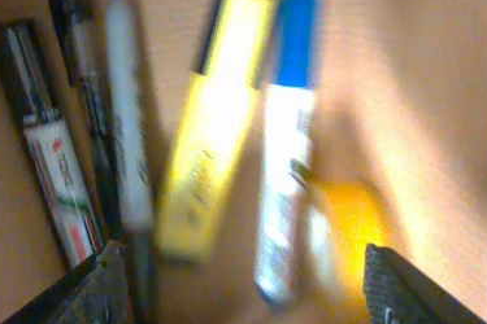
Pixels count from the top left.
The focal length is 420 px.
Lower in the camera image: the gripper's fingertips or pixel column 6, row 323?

Pixel column 6, row 323.

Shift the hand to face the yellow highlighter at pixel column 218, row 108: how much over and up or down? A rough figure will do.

Left 11 millimetres, then up 6 millimetres.

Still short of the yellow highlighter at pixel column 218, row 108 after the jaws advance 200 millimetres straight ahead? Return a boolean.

False

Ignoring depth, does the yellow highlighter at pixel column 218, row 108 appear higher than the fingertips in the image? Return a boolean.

True.

